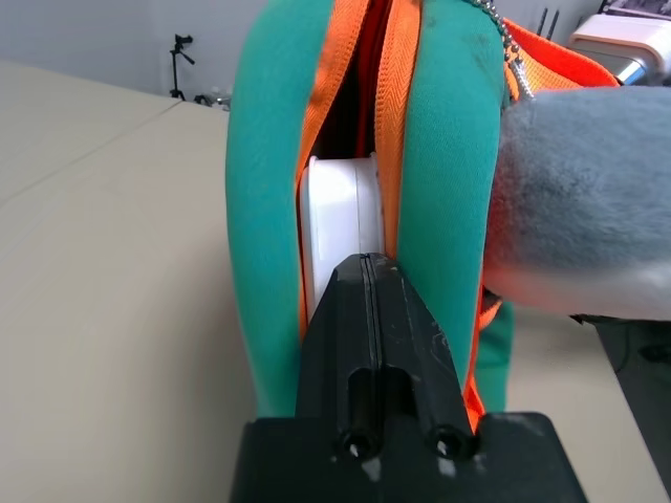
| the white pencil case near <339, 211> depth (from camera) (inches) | 5 |
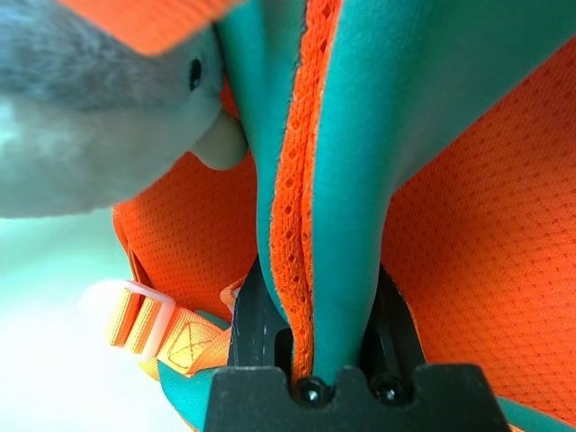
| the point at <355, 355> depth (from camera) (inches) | 3 |
